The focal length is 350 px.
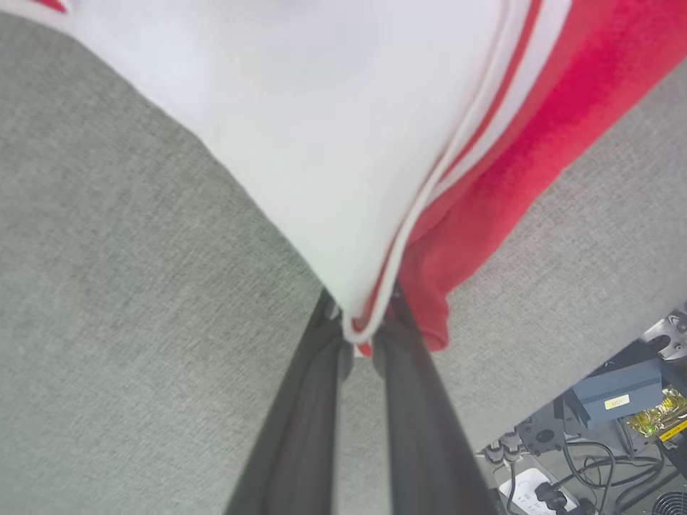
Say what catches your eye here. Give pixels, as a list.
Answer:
- power strip [524, 488]

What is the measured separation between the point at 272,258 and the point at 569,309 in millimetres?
130

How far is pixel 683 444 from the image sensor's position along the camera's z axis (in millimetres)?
498

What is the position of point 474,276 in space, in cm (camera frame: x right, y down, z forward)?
(5.3, 0.8, 13.7)

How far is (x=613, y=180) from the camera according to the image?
120 mm

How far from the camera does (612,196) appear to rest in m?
0.12

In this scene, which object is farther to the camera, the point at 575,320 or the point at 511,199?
the point at 575,320

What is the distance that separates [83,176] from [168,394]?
9.8 cm

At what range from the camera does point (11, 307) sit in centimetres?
14.9

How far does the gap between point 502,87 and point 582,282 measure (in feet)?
0.30

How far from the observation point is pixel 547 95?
0.334 feet

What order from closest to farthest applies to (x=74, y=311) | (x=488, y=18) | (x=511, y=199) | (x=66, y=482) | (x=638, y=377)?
1. (x=488, y=18)
2. (x=511, y=199)
3. (x=74, y=311)
4. (x=66, y=482)
5. (x=638, y=377)

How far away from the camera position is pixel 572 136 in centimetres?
10.8

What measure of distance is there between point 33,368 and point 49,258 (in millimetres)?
59

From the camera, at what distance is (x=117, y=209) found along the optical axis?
5.06 inches

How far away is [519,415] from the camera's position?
0.578ft

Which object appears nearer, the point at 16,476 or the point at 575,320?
the point at 575,320

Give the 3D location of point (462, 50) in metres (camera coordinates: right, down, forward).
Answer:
(0.034, -0.060, 0.096)
